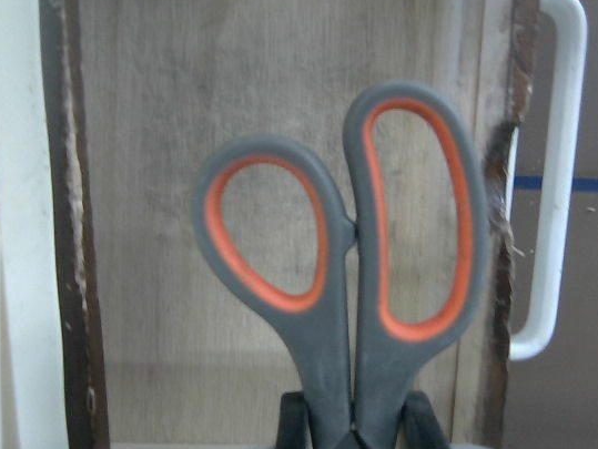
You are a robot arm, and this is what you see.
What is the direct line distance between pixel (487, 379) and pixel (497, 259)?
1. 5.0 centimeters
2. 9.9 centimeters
1. 5.0 centimeters
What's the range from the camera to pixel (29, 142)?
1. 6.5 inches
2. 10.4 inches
1. 6.5 inches
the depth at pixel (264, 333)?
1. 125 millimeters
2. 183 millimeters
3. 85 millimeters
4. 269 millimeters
4. 269 millimeters
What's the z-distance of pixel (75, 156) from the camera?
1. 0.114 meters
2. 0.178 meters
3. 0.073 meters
2. 0.178 meters
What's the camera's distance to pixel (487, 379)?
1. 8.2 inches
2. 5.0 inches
1. 8.2 inches
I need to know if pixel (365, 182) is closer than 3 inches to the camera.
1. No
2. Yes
1. No
